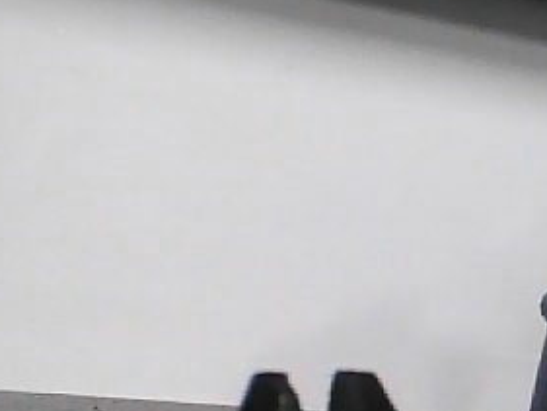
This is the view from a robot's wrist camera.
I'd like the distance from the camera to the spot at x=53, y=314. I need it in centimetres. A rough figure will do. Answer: approximately 61 centimetres
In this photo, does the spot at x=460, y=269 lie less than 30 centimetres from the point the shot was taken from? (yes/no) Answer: no
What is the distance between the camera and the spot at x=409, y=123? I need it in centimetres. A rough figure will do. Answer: approximately 64 centimetres
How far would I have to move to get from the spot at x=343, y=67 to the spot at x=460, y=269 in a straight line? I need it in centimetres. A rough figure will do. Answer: approximately 17 centimetres
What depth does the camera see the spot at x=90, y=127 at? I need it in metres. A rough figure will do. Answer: approximately 0.59 metres
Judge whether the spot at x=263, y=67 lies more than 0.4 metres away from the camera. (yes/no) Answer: yes
